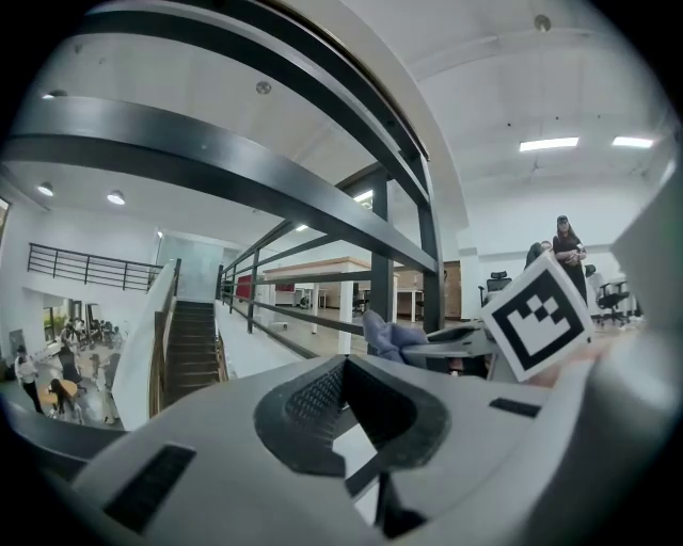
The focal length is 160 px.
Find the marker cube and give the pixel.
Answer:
[538,317]

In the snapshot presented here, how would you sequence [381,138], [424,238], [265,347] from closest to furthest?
[381,138], [424,238], [265,347]

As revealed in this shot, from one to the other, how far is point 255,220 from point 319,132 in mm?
4411

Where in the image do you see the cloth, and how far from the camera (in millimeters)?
(390, 336), 227 millimeters

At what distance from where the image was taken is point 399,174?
29.2 centimetres

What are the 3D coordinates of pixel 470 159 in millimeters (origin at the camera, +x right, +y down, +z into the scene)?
(2549, -2404, 2387)

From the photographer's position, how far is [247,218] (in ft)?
17.728

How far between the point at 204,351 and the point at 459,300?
253.35 inches

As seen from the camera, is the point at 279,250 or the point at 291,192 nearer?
the point at 291,192

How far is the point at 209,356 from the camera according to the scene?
302.4 centimetres

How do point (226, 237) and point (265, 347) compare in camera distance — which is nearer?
point (265, 347)

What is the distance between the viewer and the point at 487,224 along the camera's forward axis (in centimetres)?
288.1

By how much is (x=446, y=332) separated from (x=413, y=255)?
0.427 feet

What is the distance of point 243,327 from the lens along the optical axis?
5.301ft

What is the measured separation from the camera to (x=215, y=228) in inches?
185.26

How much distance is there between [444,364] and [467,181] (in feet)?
15.268

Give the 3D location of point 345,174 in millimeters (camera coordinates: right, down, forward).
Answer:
(-8, -2537, 3627)

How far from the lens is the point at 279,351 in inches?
42.50

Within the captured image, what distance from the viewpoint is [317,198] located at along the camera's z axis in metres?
0.153
